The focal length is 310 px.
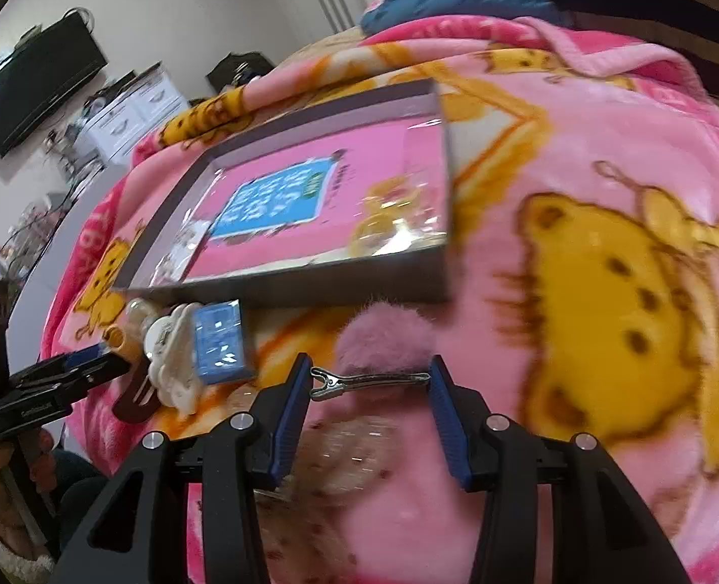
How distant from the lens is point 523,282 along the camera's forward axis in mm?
139

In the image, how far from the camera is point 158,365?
15.6cm

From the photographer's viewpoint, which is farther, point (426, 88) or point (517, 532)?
point (426, 88)

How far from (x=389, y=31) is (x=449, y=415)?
53.9 centimetres

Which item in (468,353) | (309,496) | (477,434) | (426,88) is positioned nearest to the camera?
(477,434)

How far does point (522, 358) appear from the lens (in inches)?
4.64

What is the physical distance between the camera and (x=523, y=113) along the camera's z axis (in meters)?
0.217

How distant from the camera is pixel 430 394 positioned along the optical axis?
0.117m

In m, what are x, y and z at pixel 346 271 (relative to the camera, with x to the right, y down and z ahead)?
(-0.006, -0.009, 0.141)

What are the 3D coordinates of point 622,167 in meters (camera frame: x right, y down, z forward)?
(0.185, -0.088, 0.146)

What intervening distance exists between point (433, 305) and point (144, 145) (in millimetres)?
644

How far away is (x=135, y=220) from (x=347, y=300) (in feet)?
1.527

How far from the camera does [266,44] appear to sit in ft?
6.794

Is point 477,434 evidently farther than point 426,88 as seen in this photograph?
No

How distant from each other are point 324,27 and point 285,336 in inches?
136.33

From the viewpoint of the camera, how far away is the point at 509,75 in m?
0.265

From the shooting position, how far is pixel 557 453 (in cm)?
6.4

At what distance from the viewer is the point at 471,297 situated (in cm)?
14.7

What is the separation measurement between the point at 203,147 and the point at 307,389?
0.525 meters

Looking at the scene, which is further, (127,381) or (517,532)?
(127,381)

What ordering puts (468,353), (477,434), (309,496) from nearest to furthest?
(477,434) → (309,496) → (468,353)

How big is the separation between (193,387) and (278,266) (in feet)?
0.323

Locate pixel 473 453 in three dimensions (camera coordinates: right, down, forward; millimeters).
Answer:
(28, 41, 66)
